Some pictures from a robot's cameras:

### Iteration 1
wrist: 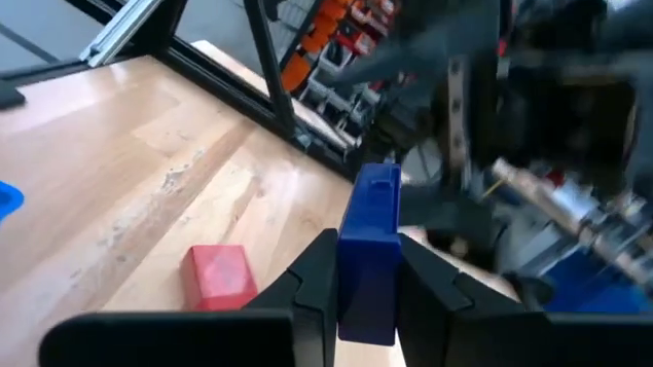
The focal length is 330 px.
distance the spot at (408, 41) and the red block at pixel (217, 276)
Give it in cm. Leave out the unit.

20

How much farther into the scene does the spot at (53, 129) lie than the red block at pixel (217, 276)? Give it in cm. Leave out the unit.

5

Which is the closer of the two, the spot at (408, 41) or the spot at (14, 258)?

spot at (408, 41)

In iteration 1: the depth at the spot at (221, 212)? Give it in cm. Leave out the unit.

33

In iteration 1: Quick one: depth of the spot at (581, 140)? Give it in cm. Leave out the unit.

16


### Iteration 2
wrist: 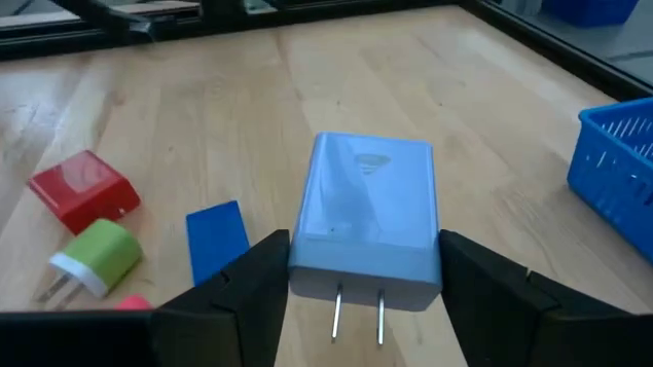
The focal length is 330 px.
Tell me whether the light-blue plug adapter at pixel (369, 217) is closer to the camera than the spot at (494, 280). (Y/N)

N


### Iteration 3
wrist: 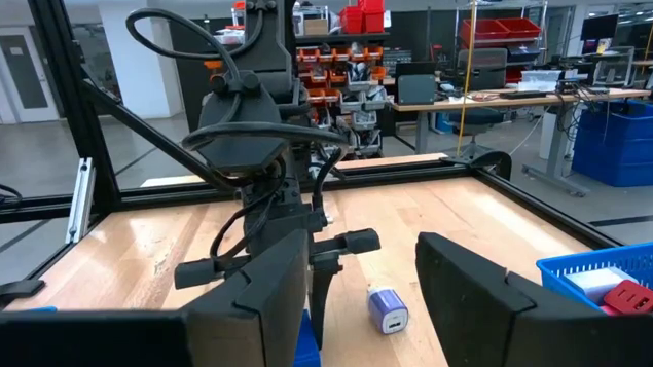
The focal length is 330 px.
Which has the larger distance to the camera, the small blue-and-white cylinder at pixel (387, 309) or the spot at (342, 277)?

spot at (342, 277)

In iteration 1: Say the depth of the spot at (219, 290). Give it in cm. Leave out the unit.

23

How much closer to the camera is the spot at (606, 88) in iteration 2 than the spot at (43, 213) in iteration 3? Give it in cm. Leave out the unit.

28

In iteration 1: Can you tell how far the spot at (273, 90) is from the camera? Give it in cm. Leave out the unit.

48

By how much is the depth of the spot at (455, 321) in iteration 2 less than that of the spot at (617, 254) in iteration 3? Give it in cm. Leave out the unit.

24

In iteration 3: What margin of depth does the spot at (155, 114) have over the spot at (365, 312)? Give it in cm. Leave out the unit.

453

